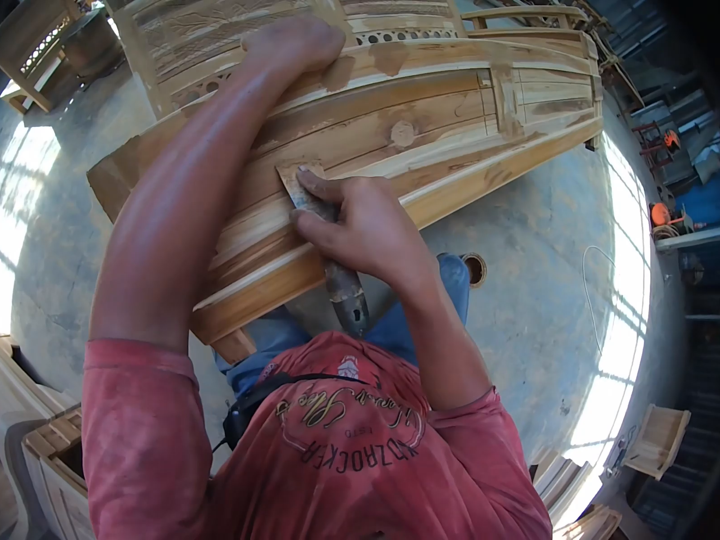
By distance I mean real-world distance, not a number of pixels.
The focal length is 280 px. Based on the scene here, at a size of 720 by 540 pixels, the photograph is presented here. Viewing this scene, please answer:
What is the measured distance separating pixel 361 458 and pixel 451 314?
16.8cm

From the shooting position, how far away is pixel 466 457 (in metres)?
0.23

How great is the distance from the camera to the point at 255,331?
48.8cm

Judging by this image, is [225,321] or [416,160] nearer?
[225,321]

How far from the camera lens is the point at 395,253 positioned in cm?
21.4

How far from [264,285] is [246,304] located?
1.30 inches

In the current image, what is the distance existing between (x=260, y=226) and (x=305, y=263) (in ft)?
0.23

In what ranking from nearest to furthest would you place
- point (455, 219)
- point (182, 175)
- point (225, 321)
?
point (182, 175)
point (225, 321)
point (455, 219)

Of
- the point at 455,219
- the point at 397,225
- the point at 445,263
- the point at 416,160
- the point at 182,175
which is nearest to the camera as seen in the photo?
the point at 182,175

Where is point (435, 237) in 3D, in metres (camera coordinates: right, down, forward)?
(0.250, -0.107, 0.891)

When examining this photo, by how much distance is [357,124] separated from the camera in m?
0.28

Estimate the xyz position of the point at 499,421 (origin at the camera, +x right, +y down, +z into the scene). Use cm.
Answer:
(17.1, 17.5, 26.3)

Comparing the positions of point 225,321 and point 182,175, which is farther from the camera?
point 225,321

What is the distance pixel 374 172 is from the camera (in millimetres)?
314

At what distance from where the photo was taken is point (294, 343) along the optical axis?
1.716 ft

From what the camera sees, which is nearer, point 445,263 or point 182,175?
point 182,175

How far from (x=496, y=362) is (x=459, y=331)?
2.776ft

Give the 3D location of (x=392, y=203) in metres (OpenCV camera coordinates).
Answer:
(0.028, -0.055, 0.223)

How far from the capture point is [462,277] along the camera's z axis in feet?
1.93

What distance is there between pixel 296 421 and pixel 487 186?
43.3cm

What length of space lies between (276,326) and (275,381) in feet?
0.37

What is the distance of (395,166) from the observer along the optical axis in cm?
32.4

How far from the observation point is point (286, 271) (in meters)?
0.31
